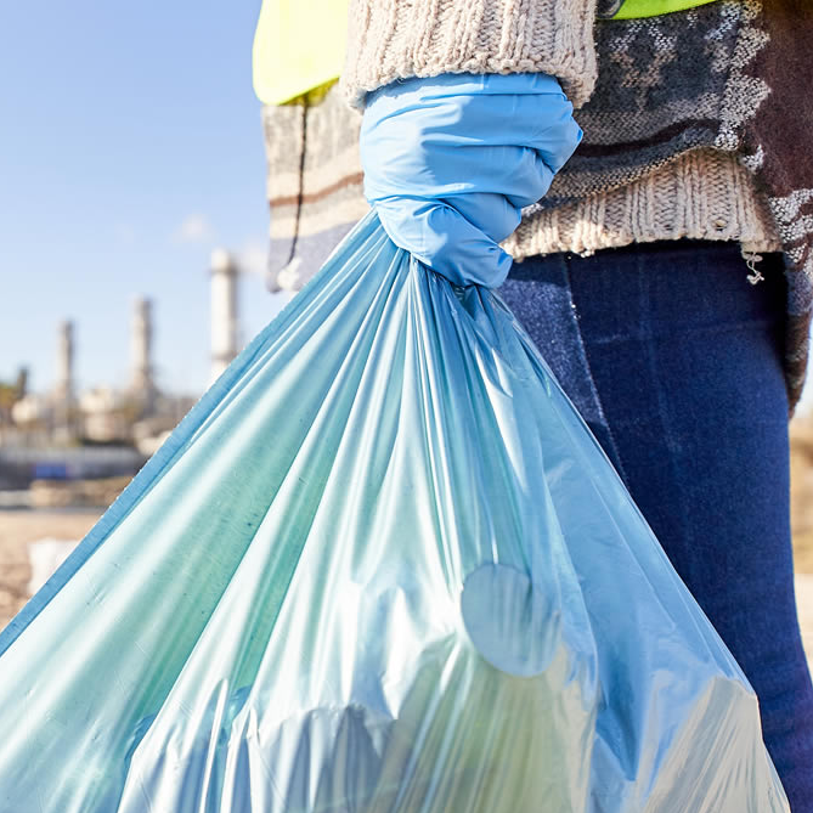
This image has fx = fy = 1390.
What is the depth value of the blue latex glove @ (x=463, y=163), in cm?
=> About 62.6 cm.
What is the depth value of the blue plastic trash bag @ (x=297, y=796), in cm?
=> About 56.3 cm.
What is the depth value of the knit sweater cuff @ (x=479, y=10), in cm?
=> About 61.4 cm.
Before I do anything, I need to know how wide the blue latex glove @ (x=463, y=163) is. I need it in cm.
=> Around 10.2 cm, I'd say.
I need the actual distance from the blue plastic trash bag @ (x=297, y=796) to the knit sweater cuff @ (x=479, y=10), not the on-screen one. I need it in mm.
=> About 348 mm apart.
